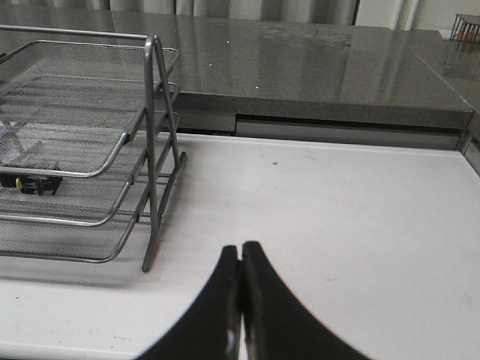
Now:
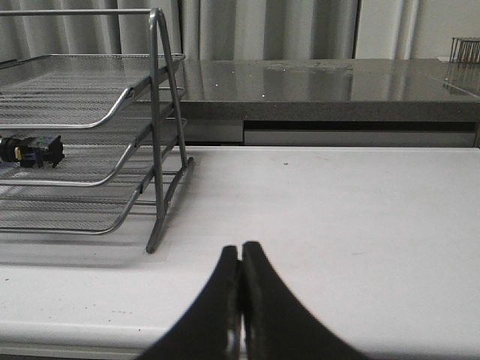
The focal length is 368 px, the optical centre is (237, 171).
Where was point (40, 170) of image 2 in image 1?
[40, 197]
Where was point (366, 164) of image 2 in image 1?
[351, 168]
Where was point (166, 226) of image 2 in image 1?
[160, 239]
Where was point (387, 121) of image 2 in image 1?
[376, 123]
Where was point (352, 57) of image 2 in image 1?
[352, 21]
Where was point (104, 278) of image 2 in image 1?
[105, 300]
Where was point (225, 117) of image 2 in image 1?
[218, 109]
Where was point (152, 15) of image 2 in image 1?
[148, 43]
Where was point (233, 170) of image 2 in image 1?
[224, 170]
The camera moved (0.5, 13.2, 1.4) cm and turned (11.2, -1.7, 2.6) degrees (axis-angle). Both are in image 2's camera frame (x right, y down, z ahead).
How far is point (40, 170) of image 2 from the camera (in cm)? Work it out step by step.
Match in image 1: (40, 197)
Lens distortion: small
Without the rotation = (40, 197) rotated by (-11.2, 1.7, -2.6) degrees = (50, 279)
Parallax in y = 279 - 170 = 109 px
Pixels from centre = 279 - 171 = 108 px
Depth = (focal length * move down - pixels from centre * move ahead) / parallax = (368 * 13.2 - 108 * 1.4) / 109 = (4857.6 - 151.2) / 109 = 4706.4 / 109 = 43.2 cm
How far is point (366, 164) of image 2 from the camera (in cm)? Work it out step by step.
Match in image 1: (351, 168)
Lens distortion: small
Without the rotation = (351, 168) rotated by (-11.2, 1.7, -2.6) degrees = (366, 235)
Parallax in y = 235 - 164 = 71 px
Pixels from centre = 235 - 171 = 64 px
Depth = (focal length * move down - pixels from centre * move ahead) / parallax = (368 * 13.2 - 64 * 1.4) / 71 = (4857.6 - 89.6) / 71 = 4768 / 71 = 67.2 cm
